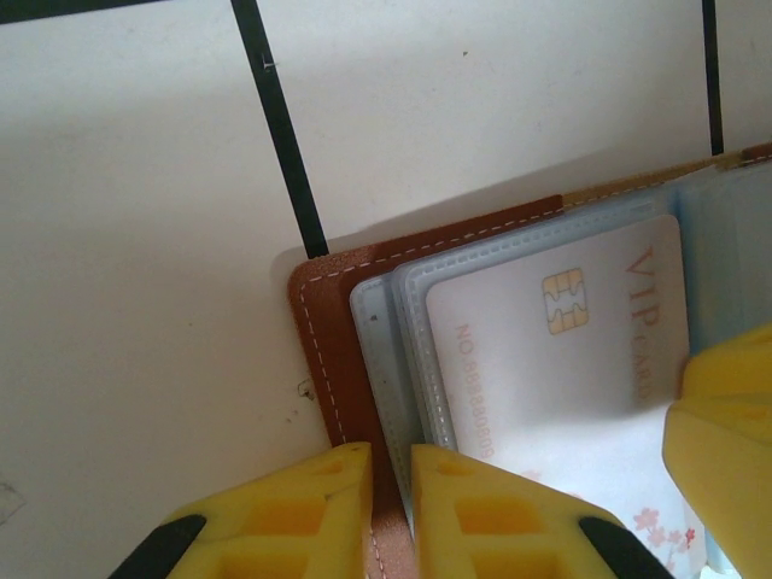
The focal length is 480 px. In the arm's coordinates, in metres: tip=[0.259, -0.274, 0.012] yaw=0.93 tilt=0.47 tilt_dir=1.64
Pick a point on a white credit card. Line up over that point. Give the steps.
White credit card: pixel (567, 350)
Going straight down, the gripper lands at: (390, 466)
Gap right in the image ~ 0.033 m
Gap up in the image ~ 0.023 m
Image right, in the arm's axes = (cos(yaw), sin(yaw)) = (cos(0.93), sin(0.93)) = (0.598, 0.802)
Image up, in the arm's axes = (-sin(yaw), cos(yaw)) = (-0.802, 0.598)
Move = gap right * image right + gap up * image up = 0.033 * (0.598, 0.802) + 0.023 * (-0.802, 0.598) = (0.001, 0.040) m
Goal = tip + move = (0.259, -0.274) + (0.001, 0.040) = (0.260, -0.234) m
Distance to move = sqrt(0.001**2 + 0.040**2) = 0.040 m
Lined up before moving (within 0.02 m)? 0.040 >= 0.02, so no
